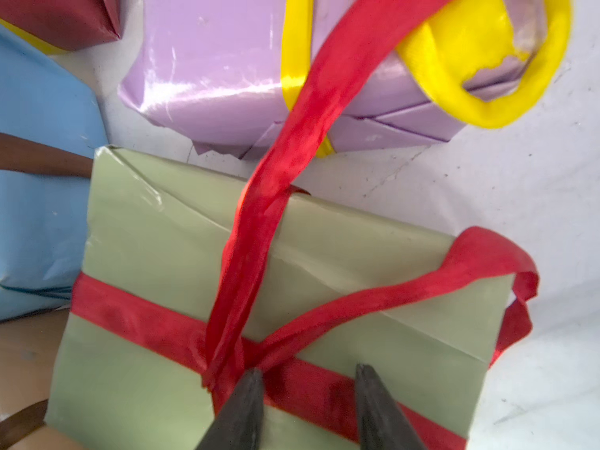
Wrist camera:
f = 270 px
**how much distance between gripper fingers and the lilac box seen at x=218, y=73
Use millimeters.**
It's 106 mm.

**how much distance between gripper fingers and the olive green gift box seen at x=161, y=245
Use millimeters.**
It's 76 mm.

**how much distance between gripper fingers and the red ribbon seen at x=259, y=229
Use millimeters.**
It's 54 mm.

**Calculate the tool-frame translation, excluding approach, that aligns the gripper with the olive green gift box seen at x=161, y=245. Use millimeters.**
It's 60 mm to the left and 34 mm up.

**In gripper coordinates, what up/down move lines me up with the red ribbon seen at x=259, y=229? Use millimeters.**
The TCP, moving up or down in the tool frame to center on the red ribbon seen at x=259, y=229, needs to go 45 mm up.

